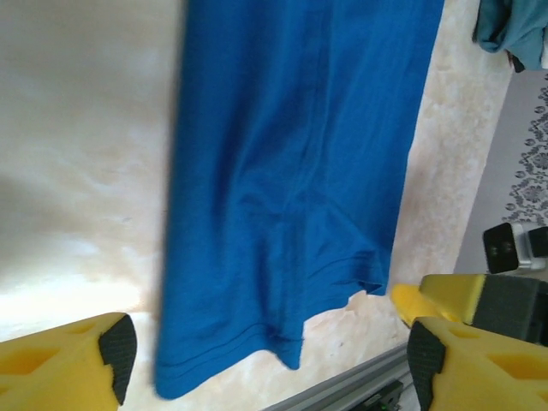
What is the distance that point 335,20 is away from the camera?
184mm

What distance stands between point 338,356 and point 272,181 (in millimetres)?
205

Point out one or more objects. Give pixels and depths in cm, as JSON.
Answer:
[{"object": "royal-blue t-shirt", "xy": [291, 171], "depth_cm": 19.0}]

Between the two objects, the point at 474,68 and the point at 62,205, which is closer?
the point at 62,205

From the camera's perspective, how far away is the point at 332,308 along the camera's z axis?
0.265m

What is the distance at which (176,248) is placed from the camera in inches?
5.75

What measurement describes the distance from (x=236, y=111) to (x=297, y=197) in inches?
2.71

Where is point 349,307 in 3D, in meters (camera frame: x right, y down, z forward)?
(0.072, 0.088, 0.298)

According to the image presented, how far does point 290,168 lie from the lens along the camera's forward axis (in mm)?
189

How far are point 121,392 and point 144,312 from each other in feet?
0.196

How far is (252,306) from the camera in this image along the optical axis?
0.195 m

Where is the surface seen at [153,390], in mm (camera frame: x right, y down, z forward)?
(-55, 87, 160)

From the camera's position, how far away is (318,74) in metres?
0.182

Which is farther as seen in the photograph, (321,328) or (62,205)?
(321,328)

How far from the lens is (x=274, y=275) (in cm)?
19.7

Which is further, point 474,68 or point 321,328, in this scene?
point 474,68

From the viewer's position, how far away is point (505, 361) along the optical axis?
72 mm

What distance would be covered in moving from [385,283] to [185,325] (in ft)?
0.673
